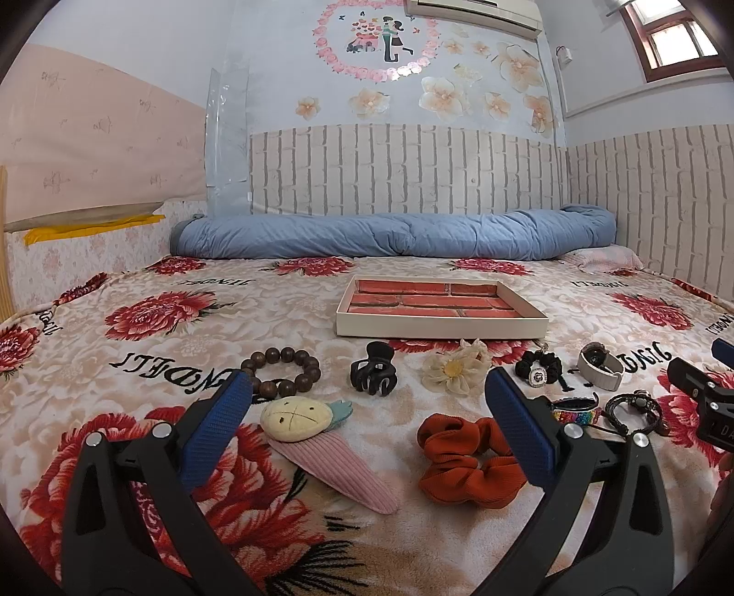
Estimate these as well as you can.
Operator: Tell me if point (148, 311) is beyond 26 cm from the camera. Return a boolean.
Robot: True
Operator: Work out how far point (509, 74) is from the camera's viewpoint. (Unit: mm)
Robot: 1133 mm.
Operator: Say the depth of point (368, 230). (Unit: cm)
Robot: 101.3 cm.
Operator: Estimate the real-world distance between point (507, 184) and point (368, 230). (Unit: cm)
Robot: 90.9 cm.
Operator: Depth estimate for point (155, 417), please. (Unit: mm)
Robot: 198 mm.
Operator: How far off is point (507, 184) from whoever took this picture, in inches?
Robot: 52.8 in.
